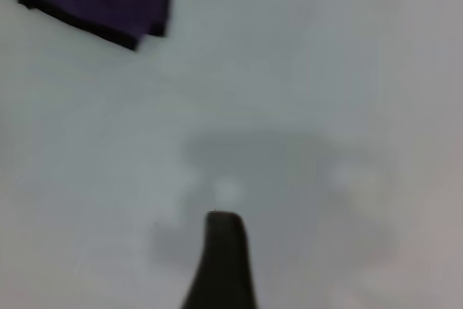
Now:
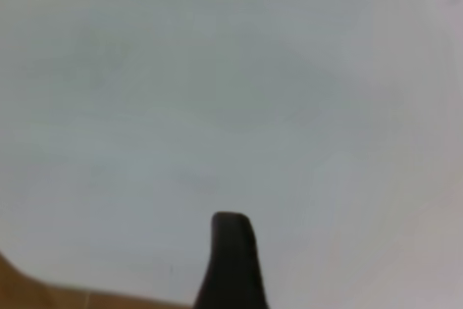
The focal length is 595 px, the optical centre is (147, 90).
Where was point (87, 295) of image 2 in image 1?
out of view
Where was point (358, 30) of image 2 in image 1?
[437, 158]
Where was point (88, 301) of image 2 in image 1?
out of view
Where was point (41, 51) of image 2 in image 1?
[48, 162]
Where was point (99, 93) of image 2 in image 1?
[113, 220]
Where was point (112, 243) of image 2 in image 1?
out of view
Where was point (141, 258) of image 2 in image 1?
out of view
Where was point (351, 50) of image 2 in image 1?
[425, 184]
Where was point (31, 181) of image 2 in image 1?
out of view
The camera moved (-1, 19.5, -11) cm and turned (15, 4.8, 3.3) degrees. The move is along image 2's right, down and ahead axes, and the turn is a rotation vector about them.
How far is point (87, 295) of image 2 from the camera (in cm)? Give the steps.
Same point in image 1: out of view, so can't triangulate
Estimated depth ~ 42.8 cm
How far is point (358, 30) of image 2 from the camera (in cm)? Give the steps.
Same point in image 1: (437, 158)
Lens distortion: small
Without the rotation = (437, 158) rotated by (-15, -4.8, -3.3) degrees = (401, 302)
Disparity in y = 302 - 30 = 272 px
Pixels from centre = 302 - 90 = 212 px
Depth = (focal length * move down - pixels from centre * move ahead) / disparity = (595 * 19.5 - 212 * (-11)) / 272 = (11602.5 - (-2332)) / 272 = 13934.5 / 272 = 51.2 cm
